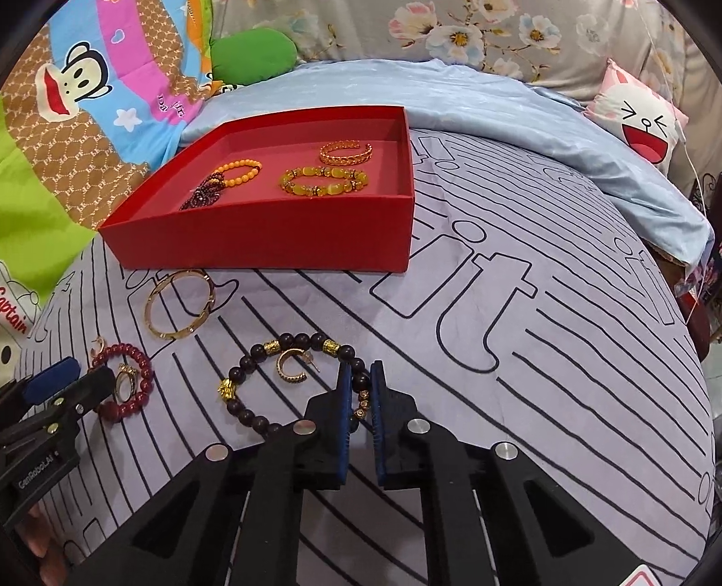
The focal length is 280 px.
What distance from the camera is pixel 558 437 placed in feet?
0.316

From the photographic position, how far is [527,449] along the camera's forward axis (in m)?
0.096

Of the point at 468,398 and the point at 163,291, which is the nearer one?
the point at 468,398

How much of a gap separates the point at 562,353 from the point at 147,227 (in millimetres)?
263

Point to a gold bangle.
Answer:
(180, 304)

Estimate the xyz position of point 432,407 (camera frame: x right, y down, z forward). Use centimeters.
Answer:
(3.2, 5.0, 11.5)

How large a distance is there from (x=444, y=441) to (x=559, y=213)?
0.811 ft

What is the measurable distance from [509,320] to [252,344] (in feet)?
0.458

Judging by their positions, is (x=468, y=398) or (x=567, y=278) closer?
(x=468, y=398)

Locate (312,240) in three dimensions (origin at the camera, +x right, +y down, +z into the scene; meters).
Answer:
(-0.026, -0.028, 0.149)

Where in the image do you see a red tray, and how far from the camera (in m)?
(269, 238), 0.150 m

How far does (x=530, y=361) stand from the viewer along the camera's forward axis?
12.4 centimetres

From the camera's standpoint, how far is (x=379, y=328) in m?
0.143

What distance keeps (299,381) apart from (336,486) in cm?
6.8

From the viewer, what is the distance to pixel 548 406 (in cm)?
10.7

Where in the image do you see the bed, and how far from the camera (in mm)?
(566,361), 121 mm

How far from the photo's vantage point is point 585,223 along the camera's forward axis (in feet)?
0.674

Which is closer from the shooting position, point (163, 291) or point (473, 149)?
point (163, 291)

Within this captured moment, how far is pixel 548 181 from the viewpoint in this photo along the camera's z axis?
0.846 feet

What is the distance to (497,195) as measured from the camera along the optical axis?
22.8cm
